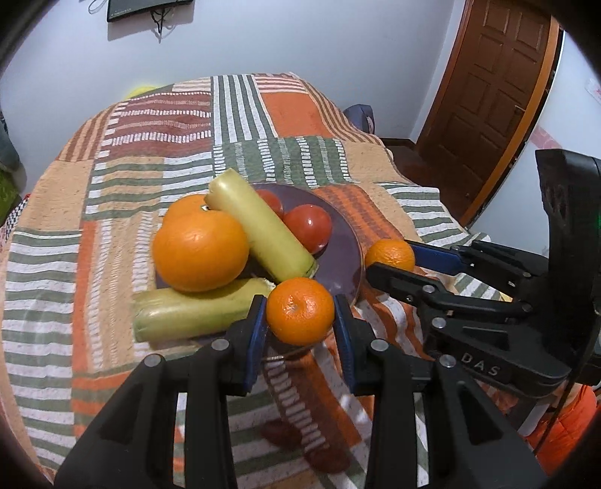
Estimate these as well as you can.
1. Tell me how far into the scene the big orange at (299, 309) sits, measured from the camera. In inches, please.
~4.0 in.
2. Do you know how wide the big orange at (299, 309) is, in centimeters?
~3.2 cm.
